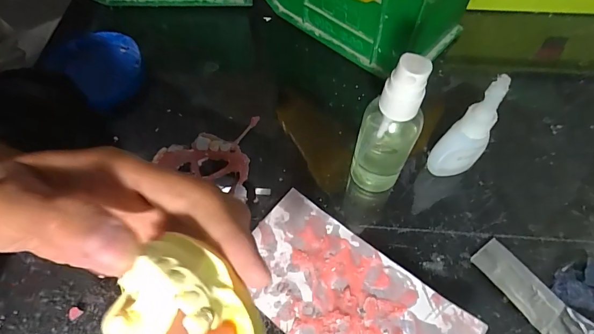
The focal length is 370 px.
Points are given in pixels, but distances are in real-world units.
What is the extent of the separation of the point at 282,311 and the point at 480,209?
15.4 centimetres

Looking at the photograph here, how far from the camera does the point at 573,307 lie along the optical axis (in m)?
0.223

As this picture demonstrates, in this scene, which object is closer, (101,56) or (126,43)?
(126,43)

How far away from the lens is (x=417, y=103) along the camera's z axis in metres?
0.187

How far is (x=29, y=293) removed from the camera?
0.233 meters

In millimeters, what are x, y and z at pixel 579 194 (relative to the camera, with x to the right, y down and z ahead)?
(202, 19, 262)

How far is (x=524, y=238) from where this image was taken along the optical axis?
24.9 cm

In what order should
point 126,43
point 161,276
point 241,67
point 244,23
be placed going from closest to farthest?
point 161,276, point 126,43, point 244,23, point 241,67

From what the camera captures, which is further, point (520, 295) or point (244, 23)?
point (244, 23)

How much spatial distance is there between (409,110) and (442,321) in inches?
4.80

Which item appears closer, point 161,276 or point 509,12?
point 161,276

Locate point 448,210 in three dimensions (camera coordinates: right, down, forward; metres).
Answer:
(0.107, 0.031, 0.259)

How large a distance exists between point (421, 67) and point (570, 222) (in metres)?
0.174

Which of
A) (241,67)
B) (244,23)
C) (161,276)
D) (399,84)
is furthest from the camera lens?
(241,67)

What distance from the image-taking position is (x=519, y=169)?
269mm

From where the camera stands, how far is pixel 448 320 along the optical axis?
0.209m

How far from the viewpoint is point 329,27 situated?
32.5 cm

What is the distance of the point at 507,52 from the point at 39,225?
42.6 cm

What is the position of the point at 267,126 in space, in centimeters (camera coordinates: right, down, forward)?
(-4.0, -5.4, 49.2)

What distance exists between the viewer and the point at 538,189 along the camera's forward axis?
0.263m

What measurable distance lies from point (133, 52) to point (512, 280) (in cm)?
35.6

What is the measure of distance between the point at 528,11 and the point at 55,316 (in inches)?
18.10

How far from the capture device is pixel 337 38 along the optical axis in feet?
1.067
